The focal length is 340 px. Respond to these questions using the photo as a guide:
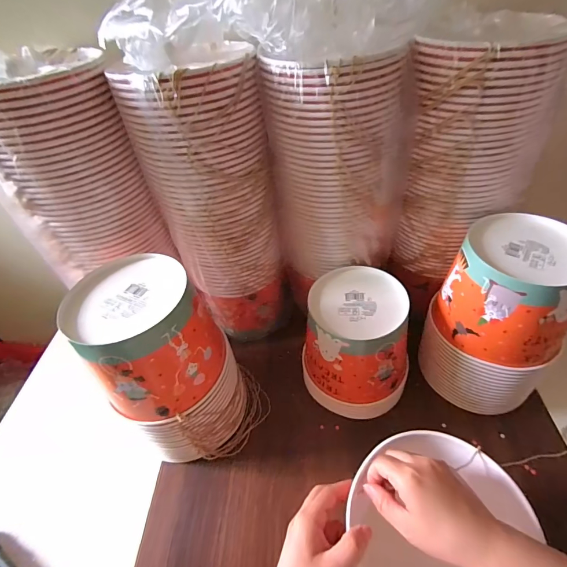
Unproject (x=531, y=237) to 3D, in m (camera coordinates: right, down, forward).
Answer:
(0.301, -0.056, 0.394)

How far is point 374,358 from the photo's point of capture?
1.382 ft

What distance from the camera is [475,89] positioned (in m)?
0.325

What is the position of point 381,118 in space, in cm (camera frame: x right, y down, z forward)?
(10.9, -18.2, 36.5)

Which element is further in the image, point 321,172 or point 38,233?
point 38,233

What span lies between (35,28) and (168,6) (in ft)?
1.300

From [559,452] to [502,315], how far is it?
0.819 ft

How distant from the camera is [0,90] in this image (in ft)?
1.097

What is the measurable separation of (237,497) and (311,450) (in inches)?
4.48

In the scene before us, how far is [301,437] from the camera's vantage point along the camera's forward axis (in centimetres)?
50.4

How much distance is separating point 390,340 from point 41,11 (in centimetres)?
73.9

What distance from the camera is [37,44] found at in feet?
1.815

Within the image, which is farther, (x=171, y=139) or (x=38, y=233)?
(x=38, y=233)

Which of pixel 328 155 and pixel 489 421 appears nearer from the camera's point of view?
pixel 328 155

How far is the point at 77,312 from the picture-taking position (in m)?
0.374

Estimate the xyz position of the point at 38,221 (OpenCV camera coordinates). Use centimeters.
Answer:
(-30.5, -7.8, 43.6)

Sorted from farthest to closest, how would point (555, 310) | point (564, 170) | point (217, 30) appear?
1. point (564, 170)
2. point (217, 30)
3. point (555, 310)

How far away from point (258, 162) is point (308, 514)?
15.01 inches

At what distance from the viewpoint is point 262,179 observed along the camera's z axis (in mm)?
435

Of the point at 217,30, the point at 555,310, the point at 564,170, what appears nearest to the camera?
the point at 555,310

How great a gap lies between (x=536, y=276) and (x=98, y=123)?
1.675 ft

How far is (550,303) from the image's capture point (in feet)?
1.122

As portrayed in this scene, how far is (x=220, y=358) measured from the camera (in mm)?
444
